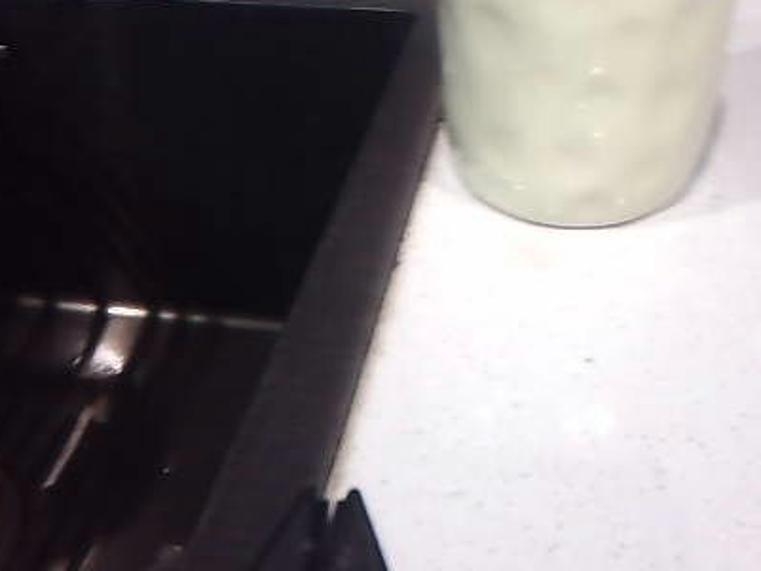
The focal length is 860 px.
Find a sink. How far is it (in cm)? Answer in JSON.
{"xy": [186, 156], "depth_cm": 45.4}
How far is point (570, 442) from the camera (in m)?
0.21
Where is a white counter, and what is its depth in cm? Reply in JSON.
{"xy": [716, 384], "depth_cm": 21.8}
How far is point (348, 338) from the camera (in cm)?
23.4
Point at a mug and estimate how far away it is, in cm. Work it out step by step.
Position in the image: (596, 38)
Edge pixels: (441, 34), (727, 46)
Apparent size = √((727 − 441)² + (46 − 34)²) = 286 px
True size ≈ 8.4 cm
Distance from the camera = focal length × true size / apparent size = 860 × 8.4 / 286 = 25.3 cm
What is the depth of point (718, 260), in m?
0.26
